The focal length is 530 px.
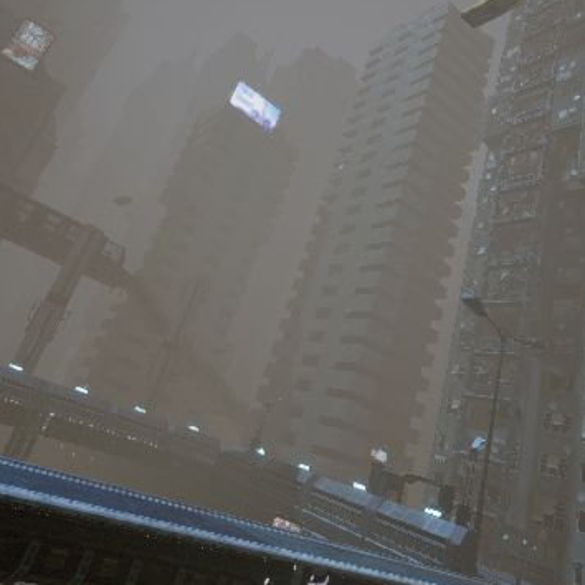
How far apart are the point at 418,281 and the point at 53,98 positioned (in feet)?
180

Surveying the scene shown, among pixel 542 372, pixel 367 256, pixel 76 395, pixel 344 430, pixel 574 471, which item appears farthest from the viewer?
pixel 367 256

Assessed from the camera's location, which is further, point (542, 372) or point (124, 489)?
point (542, 372)

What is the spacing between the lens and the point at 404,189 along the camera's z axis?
65695 millimetres

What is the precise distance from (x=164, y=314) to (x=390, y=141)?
38.1 m

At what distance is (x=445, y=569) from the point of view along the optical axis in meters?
29.1

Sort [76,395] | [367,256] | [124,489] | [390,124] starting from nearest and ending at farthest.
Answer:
[124,489]
[76,395]
[367,256]
[390,124]

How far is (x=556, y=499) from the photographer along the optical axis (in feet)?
130

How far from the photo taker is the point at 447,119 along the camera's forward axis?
71983 millimetres

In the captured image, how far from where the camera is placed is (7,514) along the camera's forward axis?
510 inches

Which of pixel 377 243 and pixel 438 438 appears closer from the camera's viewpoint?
pixel 438 438

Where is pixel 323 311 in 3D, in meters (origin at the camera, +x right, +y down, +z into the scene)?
(3.97, 1.80, 69.17)

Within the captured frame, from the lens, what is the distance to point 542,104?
2140 inches

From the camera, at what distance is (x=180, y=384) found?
7952 centimetres

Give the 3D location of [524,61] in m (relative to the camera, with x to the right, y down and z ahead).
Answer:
(25.42, -25.32, 53.78)

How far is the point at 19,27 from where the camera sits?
66706 millimetres

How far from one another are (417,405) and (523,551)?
24.6m

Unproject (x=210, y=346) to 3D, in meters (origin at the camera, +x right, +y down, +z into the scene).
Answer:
(-12.21, 7.20, 82.22)

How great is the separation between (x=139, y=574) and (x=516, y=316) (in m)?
38.1

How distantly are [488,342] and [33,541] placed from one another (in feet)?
141

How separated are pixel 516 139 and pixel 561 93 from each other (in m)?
7.62

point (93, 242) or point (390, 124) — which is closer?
point (93, 242)

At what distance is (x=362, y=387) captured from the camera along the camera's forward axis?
197ft
